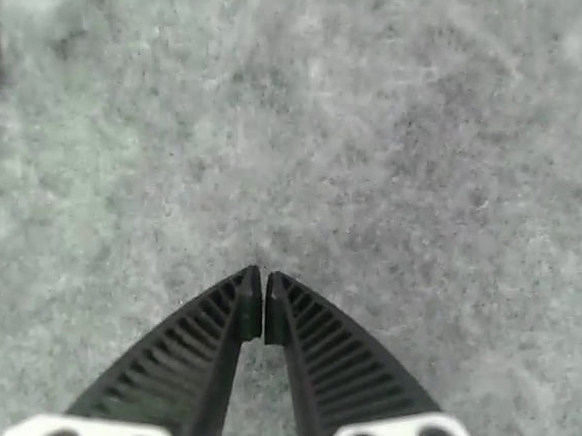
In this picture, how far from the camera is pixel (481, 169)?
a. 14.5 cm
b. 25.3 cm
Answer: a
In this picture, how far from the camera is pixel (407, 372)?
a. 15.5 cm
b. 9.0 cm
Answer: b
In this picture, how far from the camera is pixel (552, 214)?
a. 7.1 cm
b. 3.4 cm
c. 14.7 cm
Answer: c
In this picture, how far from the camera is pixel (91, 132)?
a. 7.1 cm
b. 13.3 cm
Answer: b
